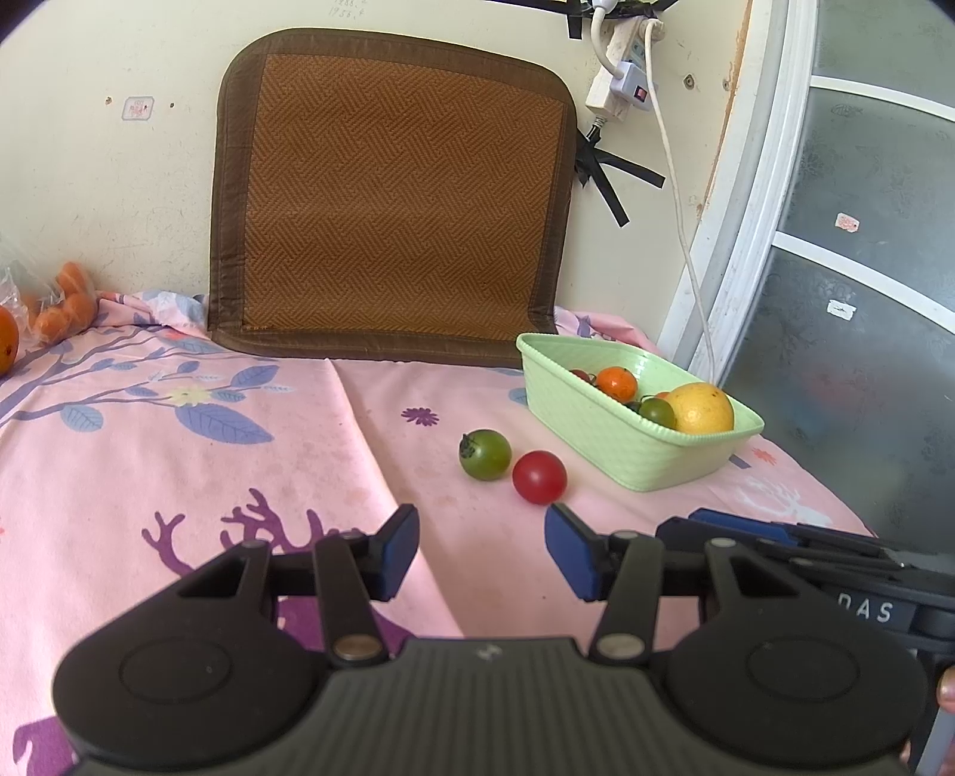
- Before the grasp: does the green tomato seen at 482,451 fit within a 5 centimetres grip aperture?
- yes
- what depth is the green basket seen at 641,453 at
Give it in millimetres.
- 258 millimetres
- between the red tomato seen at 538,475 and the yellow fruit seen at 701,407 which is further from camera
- the yellow fruit
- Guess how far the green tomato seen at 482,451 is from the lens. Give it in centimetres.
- 23.9 centimetres
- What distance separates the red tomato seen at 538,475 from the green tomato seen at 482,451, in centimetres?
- 3.3 centimetres
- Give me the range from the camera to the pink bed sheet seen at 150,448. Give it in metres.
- 0.187 metres
